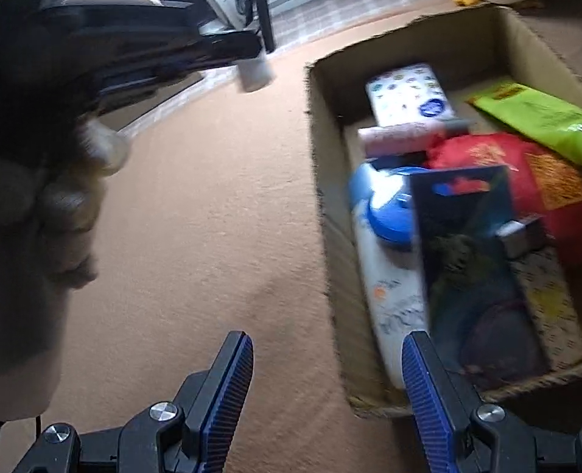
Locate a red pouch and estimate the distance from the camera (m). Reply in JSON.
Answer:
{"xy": [536, 185], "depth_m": 0.164}

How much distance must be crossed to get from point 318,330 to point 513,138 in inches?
7.00

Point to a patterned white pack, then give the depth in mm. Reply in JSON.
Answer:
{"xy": [406, 101], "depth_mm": 259}

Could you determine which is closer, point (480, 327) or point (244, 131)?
point (480, 327)

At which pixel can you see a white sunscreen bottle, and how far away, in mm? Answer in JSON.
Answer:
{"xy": [385, 283], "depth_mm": 205}

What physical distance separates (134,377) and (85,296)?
157 millimetres

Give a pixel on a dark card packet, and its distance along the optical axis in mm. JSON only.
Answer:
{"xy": [476, 260], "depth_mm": 163}

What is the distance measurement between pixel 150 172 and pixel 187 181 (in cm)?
8.7

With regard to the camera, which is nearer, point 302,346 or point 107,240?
point 302,346

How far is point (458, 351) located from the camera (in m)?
0.164

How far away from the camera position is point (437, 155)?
217 mm

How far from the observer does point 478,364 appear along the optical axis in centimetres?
16.3

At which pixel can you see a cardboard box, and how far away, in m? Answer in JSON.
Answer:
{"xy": [324, 161], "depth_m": 0.245}

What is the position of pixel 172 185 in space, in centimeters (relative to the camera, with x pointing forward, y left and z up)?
(42.0, 13.7, 5.8)

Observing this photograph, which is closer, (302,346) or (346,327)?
(346,327)

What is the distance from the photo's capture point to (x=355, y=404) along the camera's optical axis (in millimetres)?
156

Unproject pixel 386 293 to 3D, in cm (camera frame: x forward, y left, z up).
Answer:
(20.1, -5.2, -3.2)

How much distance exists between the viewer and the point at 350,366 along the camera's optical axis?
16.9cm

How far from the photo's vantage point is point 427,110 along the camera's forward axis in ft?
0.808

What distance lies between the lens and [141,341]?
0.329m

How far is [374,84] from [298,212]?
123 mm

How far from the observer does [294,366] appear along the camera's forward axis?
24.7 centimetres

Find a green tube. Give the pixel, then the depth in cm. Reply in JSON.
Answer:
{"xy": [556, 122], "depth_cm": 17.0}
